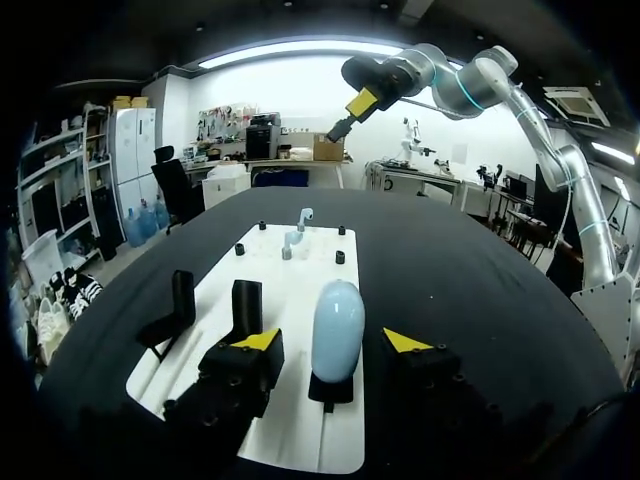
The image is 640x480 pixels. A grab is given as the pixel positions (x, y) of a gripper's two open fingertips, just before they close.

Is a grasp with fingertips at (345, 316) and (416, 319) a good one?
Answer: No

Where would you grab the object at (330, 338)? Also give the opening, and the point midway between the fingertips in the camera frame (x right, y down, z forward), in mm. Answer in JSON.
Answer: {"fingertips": [[291, 348], [379, 356]], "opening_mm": 45, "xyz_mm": [0, 52, 98]}

